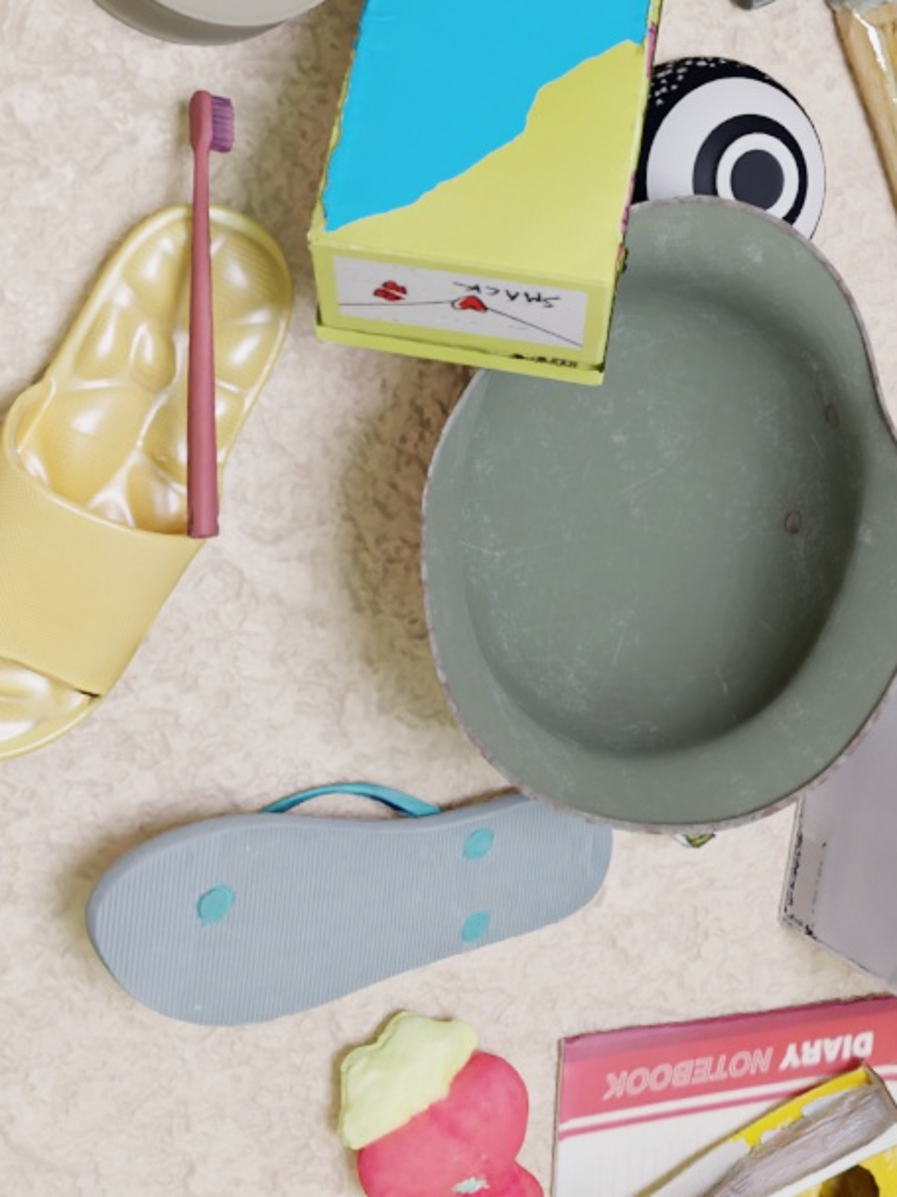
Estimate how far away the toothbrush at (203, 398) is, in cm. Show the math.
Edge pixels: (211, 93), (208, 540)
Actual size across the view ≈ 18.4 cm
Apparent size = √((211 - 208)² + (540 - 93)²) = 447 px
Focal length ≈ 1810 px
Depth = focal length × actual size / apparent size = 1810 × 18.4 / 447 = 74.5 cm
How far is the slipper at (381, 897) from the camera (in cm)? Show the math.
Edge pixels: (90, 940), (610, 867)
Actual size across the view ≈ 24.7 cm
Apparent size = √((610 - 90)² + (940 - 867)²) = 525 px
Depth = focal length × actual size / apparent size = 1810 × 24.7 / 525 = 85.2 cm
